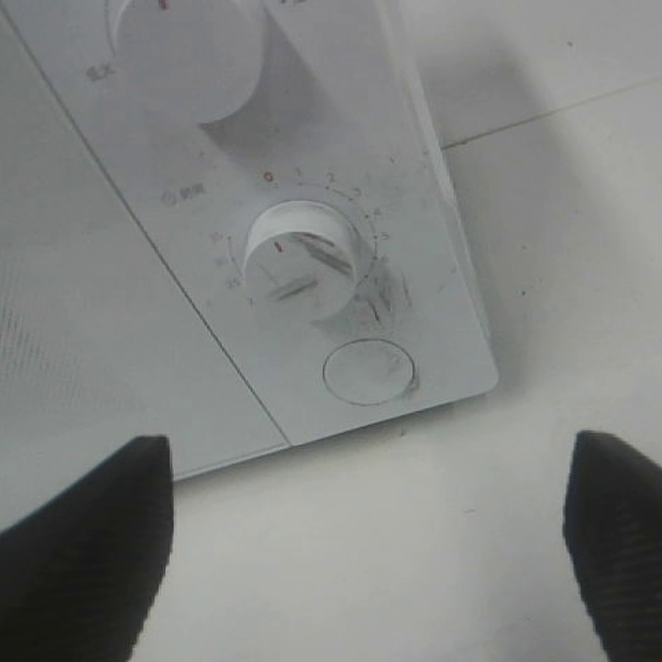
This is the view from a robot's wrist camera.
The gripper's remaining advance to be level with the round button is 13.9 cm.
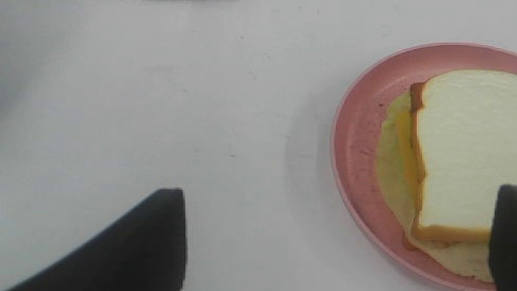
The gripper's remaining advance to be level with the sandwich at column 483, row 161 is 21.1 cm.
